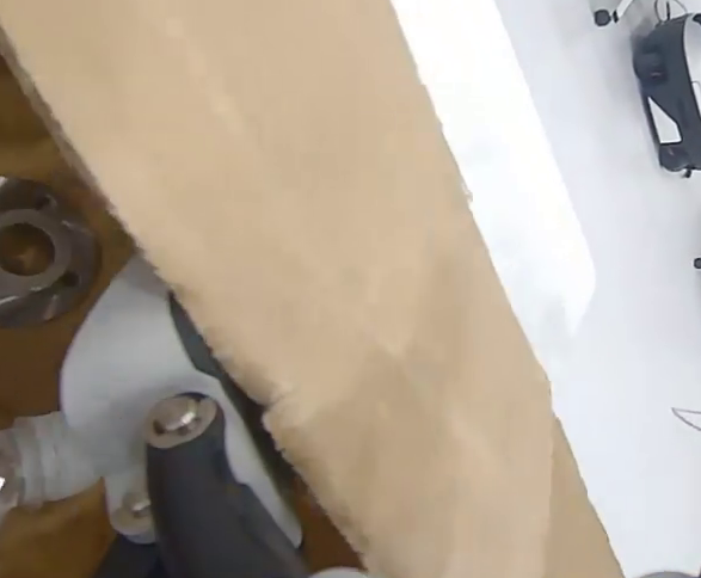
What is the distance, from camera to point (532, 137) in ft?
1.70

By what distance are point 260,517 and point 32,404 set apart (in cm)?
20.4

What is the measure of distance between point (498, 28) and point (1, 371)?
1.446 ft

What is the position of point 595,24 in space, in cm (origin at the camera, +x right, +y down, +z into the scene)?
(97.0, -108.3, 209.9)

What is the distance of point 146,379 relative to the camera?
0.297ft

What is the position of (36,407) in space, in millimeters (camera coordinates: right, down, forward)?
(-117, 45, 253)

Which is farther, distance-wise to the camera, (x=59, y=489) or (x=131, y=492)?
(x=59, y=489)

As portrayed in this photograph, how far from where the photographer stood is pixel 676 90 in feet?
7.25

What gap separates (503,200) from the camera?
480mm

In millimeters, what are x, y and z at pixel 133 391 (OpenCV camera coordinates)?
(-30, 14, 91)

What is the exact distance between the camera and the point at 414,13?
1.351 feet

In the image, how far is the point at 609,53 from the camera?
7.123 feet

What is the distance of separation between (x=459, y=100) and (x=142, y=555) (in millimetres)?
419

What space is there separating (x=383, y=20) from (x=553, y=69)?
2.02m

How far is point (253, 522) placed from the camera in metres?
0.08

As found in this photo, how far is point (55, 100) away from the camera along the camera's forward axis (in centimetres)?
8.7

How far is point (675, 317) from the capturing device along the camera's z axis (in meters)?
2.45

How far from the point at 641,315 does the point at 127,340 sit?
2.50 m

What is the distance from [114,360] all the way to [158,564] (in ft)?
0.10
